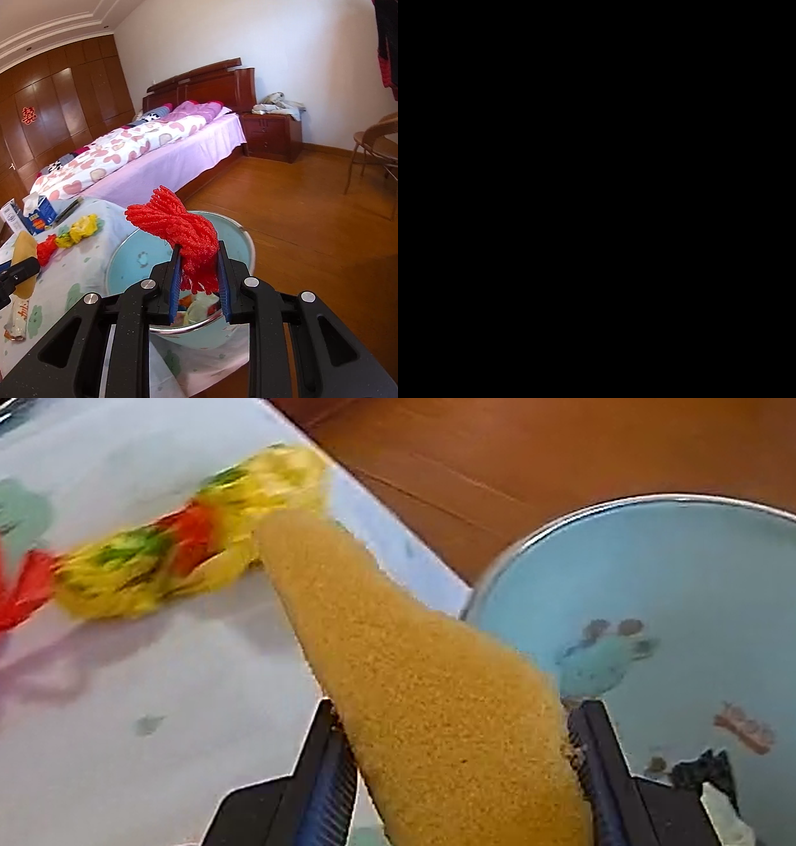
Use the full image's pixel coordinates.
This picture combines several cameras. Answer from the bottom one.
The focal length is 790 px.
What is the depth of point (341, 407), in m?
1.50
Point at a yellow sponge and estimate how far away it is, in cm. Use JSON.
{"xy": [444, 751], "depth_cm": 10.0}
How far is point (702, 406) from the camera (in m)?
1.62
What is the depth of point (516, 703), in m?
0.11
